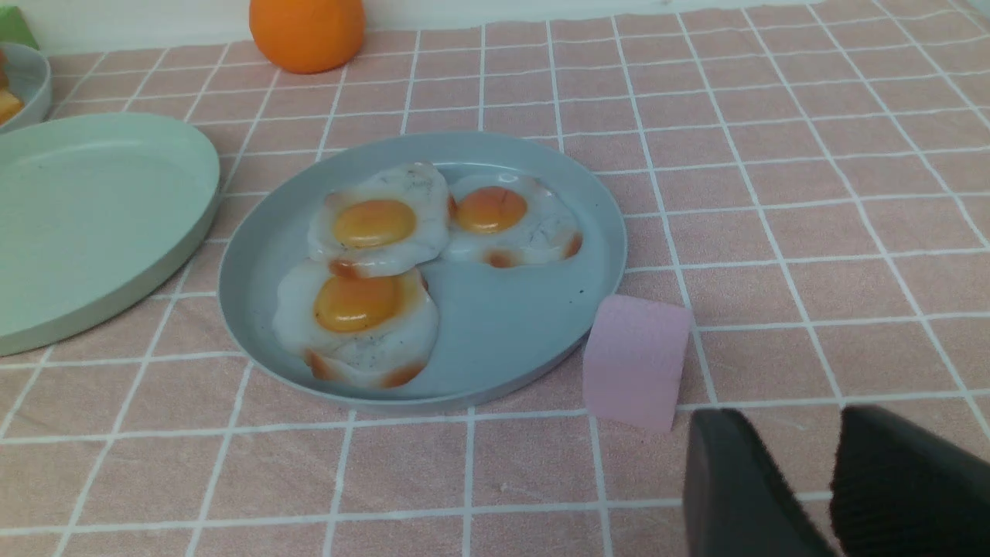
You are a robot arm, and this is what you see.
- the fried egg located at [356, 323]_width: 3 inches
